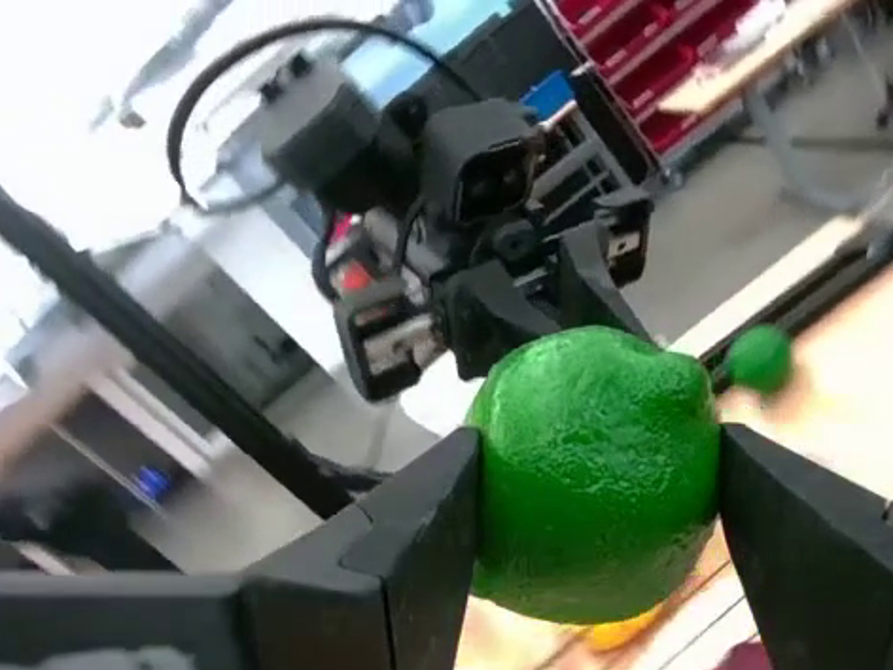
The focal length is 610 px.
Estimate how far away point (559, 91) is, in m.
4.124
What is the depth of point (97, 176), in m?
4.052
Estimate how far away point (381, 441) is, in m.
4.151
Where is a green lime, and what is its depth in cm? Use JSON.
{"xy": [595, 472], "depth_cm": 9.4}
